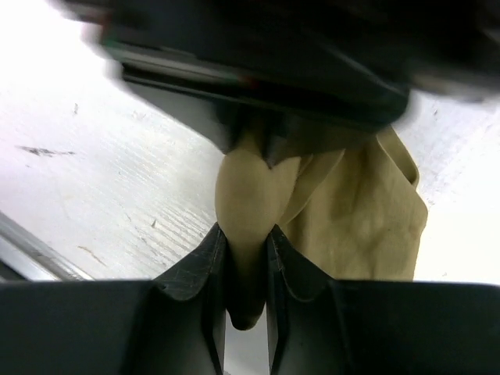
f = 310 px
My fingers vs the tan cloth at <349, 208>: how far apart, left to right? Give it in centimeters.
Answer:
From here, 5.1 centimeters to the right.
